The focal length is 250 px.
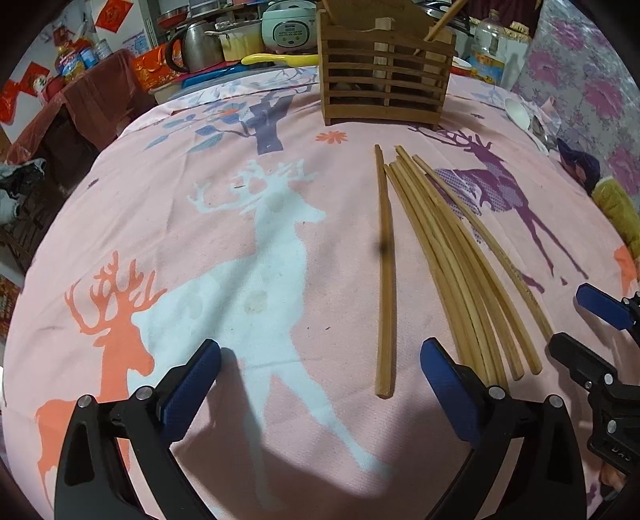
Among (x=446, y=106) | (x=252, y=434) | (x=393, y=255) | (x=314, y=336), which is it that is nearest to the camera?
(x=252, y=434)

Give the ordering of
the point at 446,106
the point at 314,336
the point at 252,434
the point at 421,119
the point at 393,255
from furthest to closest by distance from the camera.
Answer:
the point at 446,106
the point at 421,119
the point at 393,255
the point at 314,336
the point at 252,434

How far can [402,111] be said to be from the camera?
226 millimetres

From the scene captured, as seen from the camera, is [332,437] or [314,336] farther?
[314,336]

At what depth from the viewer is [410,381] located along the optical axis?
10.3cm

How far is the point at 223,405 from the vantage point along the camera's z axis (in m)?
0.097

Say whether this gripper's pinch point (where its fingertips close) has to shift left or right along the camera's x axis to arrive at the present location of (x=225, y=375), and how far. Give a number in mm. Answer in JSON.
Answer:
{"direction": "left", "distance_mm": 46}

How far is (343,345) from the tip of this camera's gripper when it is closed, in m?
0.020

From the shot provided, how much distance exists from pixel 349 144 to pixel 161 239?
0.180 meters

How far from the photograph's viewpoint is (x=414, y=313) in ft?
0.400

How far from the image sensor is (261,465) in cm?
8.2

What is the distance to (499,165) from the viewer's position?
0.199m

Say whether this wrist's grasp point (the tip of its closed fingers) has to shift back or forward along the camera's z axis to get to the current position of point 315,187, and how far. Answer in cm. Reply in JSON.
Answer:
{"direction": "forward", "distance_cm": 4.1}

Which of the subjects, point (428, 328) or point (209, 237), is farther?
point (209, 237)

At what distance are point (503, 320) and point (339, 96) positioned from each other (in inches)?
10.30

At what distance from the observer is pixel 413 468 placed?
8.0 cm

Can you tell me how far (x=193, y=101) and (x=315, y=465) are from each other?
0.520 metres

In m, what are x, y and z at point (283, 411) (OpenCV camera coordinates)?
(-0.017, 0.062, 0.097)

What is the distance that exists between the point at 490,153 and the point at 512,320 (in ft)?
0.678

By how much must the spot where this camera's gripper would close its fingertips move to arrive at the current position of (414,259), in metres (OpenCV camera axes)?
(0.056, -0.043, 0.009)

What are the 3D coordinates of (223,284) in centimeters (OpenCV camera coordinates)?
(-5.5, 0.7, 13.0)

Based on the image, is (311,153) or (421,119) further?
(421,119)

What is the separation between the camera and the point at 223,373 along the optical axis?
10.5cm

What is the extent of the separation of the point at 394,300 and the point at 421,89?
24.1cm

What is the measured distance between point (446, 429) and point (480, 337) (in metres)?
0.052

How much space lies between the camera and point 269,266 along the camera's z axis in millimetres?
137

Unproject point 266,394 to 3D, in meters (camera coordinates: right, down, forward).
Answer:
(-0.025, 0.056, 0.101)
